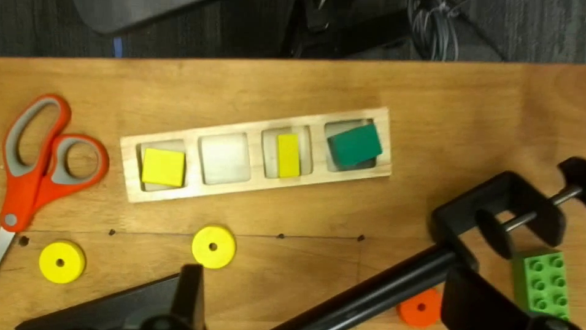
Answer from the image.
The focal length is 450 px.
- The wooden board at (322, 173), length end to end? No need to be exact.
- Somewhere around 21 cm.
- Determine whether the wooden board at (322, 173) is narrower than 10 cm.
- yep
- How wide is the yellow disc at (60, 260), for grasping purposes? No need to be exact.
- About 4 cm.
